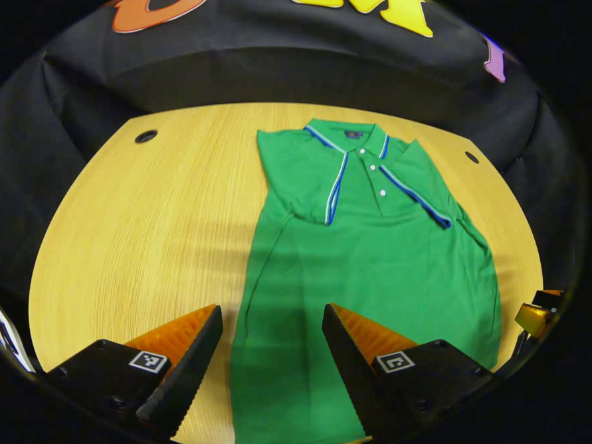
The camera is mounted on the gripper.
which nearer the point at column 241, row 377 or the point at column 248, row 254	point at column 241, row 377
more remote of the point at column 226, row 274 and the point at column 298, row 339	point at column 226, row 274
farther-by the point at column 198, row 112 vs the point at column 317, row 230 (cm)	16.5
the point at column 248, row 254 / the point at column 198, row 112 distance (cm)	42.0
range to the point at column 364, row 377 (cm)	6.7
